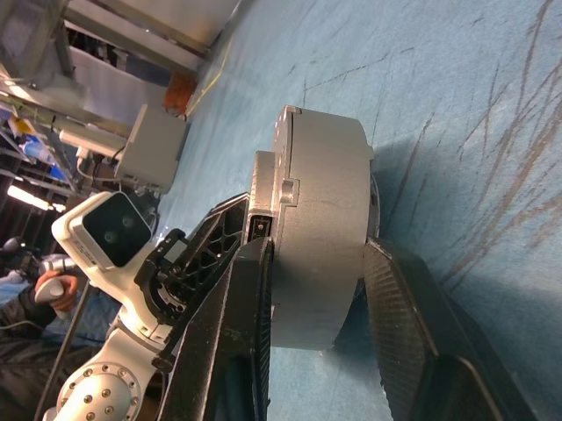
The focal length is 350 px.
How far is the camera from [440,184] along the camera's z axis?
0.414 ft

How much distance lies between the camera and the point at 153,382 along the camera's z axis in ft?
0.825

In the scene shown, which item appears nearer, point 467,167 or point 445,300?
point 445,300

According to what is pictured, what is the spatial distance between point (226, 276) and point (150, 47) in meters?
1.231

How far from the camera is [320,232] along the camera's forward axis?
0.097 metres

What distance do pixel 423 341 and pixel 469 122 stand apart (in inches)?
3.72

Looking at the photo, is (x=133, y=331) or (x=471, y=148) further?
(x=133, y=331)

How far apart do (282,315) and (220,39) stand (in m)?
0.980

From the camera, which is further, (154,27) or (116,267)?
(154,27)

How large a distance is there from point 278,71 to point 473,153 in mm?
276

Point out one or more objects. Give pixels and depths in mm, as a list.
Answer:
- housing [320, 229]: 97 mm

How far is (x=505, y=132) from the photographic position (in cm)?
11.0

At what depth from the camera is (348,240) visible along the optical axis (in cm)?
9.7

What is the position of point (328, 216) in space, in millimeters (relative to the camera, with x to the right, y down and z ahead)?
(15, 1, 97)

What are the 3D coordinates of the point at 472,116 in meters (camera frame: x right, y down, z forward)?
(0.071, -0.034, 0.124)

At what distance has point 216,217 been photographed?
179mm

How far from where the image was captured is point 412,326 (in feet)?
0.212

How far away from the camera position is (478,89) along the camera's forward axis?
125 millimetres
